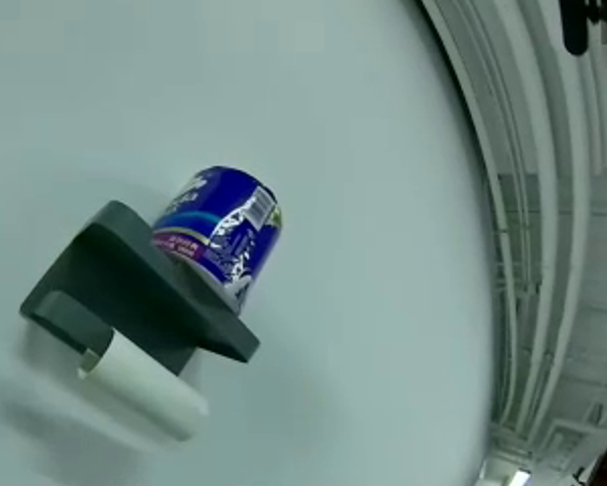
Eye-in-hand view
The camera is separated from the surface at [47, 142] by 0.209 meters.
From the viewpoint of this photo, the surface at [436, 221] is 0.976 meters away.
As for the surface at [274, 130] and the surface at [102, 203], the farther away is the surface at [274, 130].
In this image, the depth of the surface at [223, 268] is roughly 0.211 meters.
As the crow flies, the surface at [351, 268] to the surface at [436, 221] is 0.537 meters.
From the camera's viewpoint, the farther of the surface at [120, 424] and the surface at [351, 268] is the surface at [351, 268].
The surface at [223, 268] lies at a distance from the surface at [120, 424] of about 0.187 meters.
